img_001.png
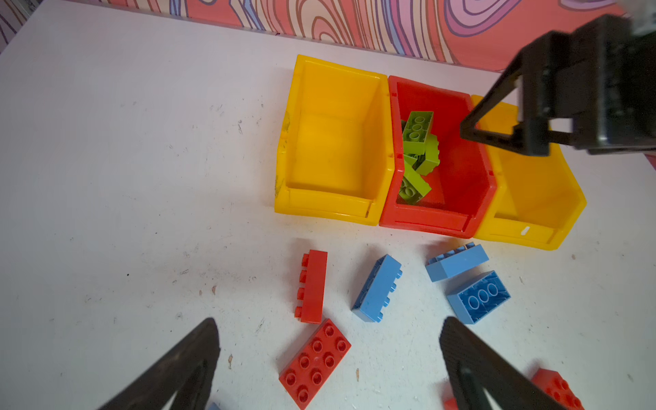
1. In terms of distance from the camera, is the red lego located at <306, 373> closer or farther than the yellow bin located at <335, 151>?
closer
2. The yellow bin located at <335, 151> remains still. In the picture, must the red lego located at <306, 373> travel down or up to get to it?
up
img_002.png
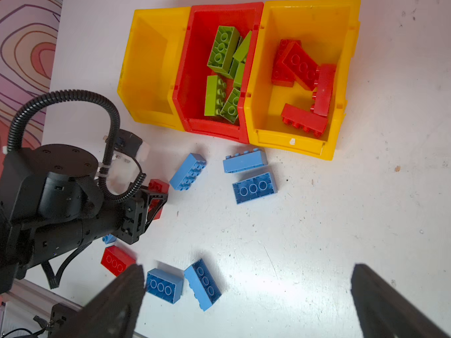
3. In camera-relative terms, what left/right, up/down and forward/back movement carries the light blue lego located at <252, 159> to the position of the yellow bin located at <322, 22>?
94 mm right, 173 mm up, 37 mm back
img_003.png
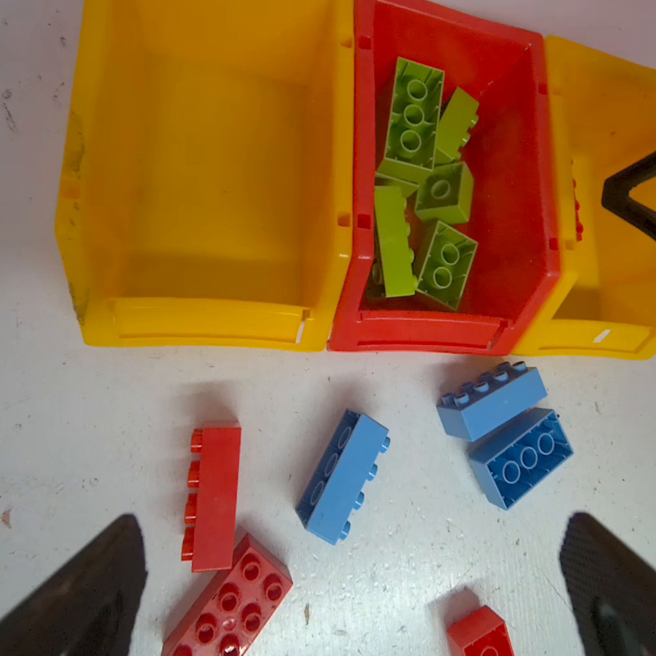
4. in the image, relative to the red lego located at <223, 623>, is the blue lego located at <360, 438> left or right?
right
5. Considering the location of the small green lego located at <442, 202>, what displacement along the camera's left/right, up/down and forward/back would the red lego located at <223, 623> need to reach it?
125 mm right, 215 mm up, 63 mm forward
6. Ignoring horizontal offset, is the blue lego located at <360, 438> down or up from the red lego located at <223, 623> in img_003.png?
up
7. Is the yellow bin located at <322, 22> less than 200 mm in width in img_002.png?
yes
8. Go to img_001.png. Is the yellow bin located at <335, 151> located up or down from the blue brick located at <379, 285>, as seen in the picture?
up
